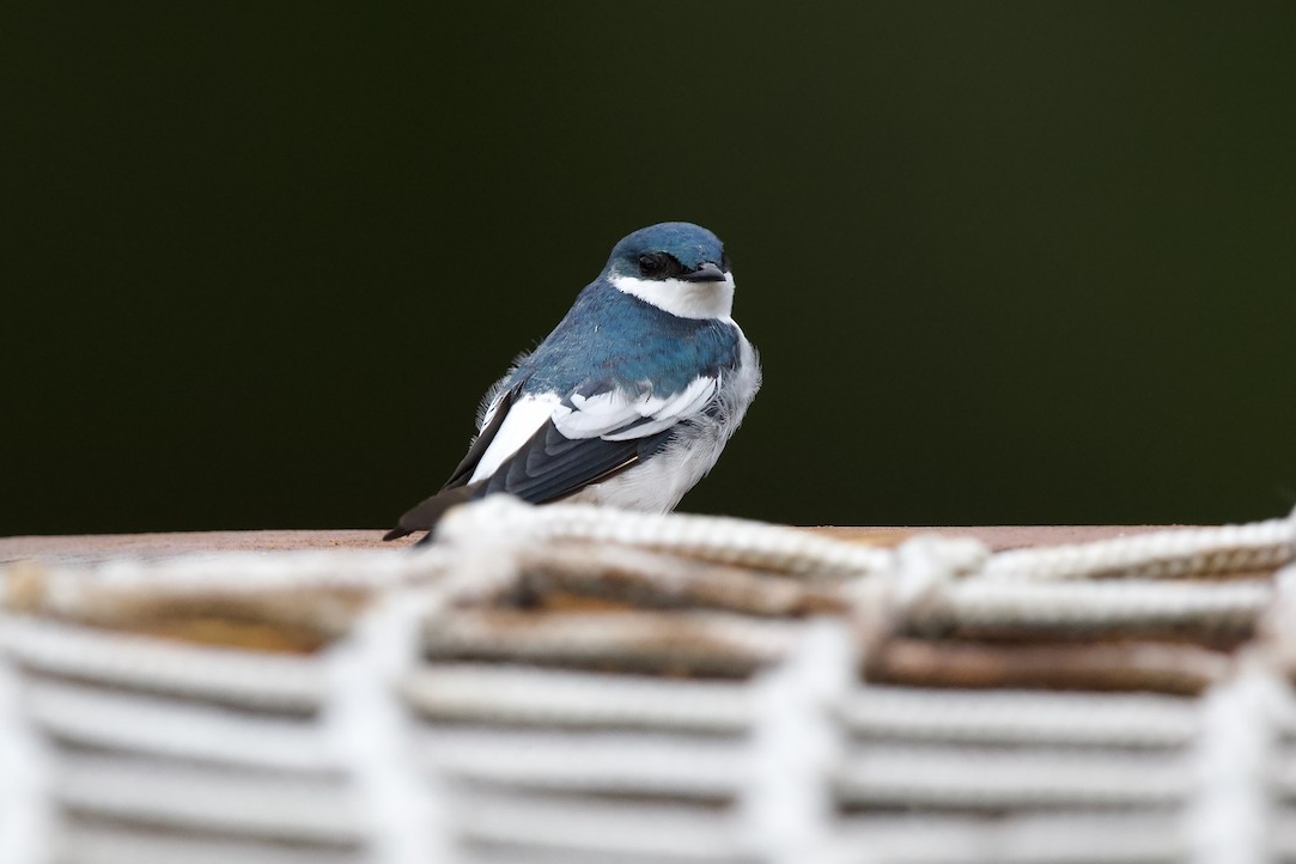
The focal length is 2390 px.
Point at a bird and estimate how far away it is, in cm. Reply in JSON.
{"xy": [616, 389], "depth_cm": 65.6}
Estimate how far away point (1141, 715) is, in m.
0.337
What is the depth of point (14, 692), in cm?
33.7
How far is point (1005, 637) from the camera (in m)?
0.346
